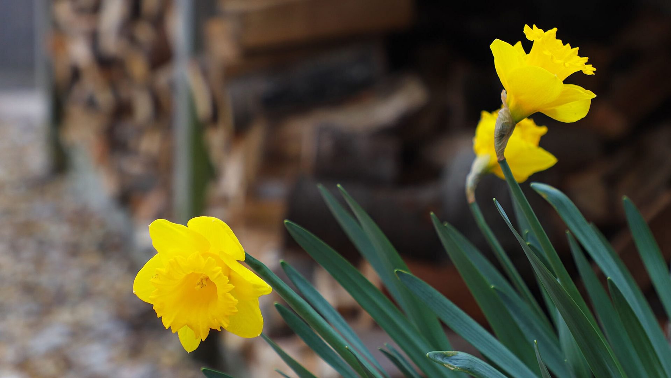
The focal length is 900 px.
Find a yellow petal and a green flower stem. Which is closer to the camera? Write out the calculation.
Yellow petal: at (525, 160), depth ≈ 55.2 cm
Green flower stem: at (545, 242), depth ≈ 45.5 cm
Comparison: 45.5 < 55.2
Closer to the camera: green flower stem
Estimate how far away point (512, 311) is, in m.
0.54
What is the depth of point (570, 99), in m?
0.45
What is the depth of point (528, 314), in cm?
53.6
